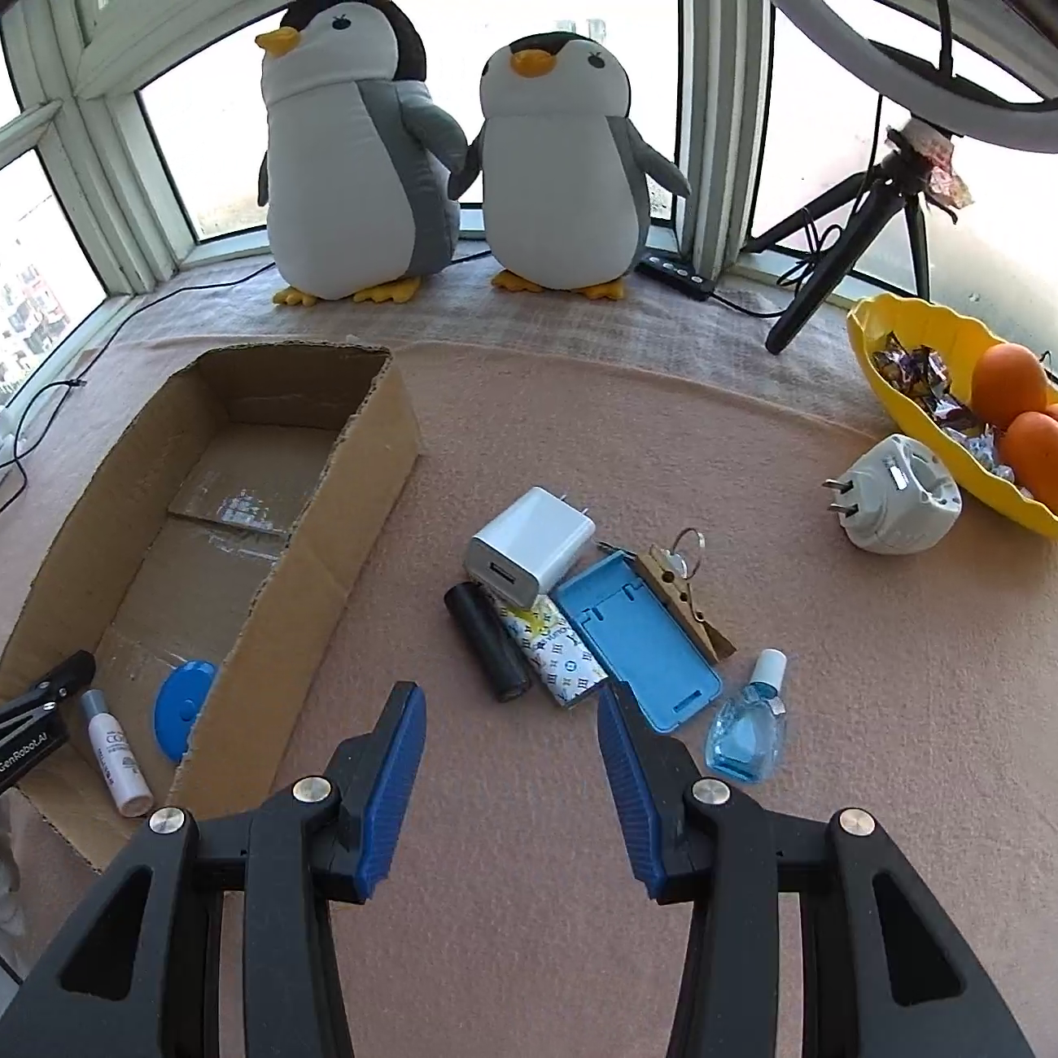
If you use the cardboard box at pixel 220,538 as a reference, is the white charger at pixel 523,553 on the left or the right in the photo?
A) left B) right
B
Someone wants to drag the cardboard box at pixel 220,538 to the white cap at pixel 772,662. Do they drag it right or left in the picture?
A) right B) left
A
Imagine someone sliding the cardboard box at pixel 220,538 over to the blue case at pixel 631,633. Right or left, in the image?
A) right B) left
A
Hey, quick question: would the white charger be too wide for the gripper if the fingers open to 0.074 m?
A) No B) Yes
A
